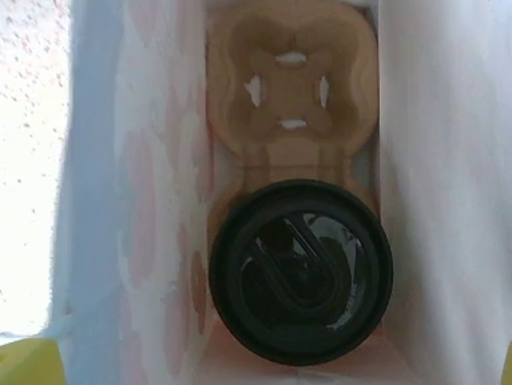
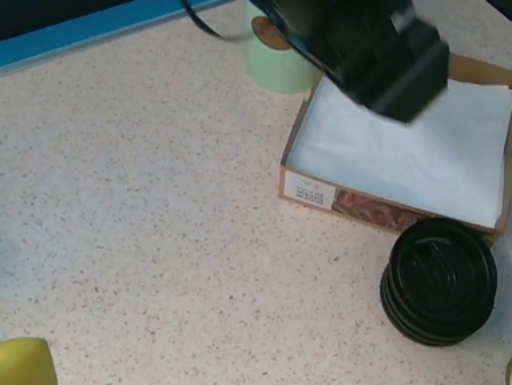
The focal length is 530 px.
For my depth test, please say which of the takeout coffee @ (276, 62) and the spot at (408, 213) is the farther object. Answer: The takeout coffee @ (276, 62)
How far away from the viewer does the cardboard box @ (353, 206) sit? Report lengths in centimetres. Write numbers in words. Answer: Fifty centimetres
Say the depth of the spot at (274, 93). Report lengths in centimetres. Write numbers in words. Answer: Sixty-two centimetres
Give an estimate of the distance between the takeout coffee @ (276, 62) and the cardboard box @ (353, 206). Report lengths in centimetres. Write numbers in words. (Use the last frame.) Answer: Nineteen centimetres
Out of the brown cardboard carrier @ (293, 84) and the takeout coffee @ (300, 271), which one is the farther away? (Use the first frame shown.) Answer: The brown cardboard carrier
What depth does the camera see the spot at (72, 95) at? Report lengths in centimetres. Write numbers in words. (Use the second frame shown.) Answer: Sixty-two centimetres
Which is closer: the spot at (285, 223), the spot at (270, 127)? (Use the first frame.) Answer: The spot at (285, 223)
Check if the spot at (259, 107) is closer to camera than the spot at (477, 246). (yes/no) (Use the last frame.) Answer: No
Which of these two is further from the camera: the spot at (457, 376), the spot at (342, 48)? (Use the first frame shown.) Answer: The spot at (342, 48)
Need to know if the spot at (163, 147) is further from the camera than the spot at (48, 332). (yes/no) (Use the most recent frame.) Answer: Yes
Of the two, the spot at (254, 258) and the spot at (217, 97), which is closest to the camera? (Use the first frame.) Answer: The spot at (254, 258)
